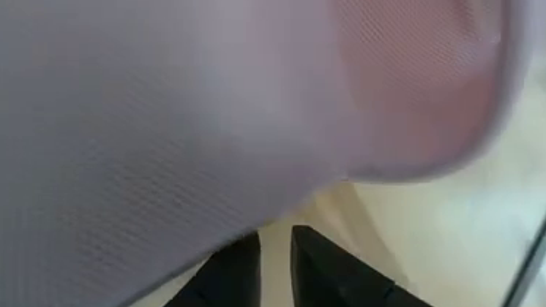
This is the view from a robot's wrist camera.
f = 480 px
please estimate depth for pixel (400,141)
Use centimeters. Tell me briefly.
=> Looking through the camera, pixel (400,141) is about 13.9 centimeters away.
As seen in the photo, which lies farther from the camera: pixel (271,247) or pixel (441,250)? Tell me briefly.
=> Of pixel (271,247) and pixel (441,250), the more distant from the viewpoint is pixel (441,250).
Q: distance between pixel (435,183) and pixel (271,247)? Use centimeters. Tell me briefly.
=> The real-world distance between pixel (435,183) and pixel (271,247) is approximately 8.0 centimeters.
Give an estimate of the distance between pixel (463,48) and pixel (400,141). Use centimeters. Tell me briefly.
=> Measured point to point, pixel (463,48) and pixel (400,141) are 3.1 centimeters apart.
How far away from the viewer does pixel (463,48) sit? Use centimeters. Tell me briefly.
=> Pixel (463,48) lies at roughly 13.7 centimeters from the camera.
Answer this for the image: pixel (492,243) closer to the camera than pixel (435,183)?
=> no
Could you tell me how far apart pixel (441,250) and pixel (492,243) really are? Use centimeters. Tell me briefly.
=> Pixel (441,250) and pixel (492,243) are 4.3 centimeters apart.
